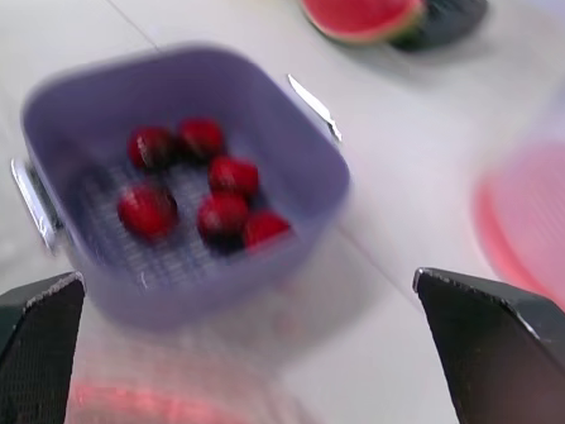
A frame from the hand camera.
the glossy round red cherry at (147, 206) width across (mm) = 32
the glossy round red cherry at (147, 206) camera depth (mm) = 282
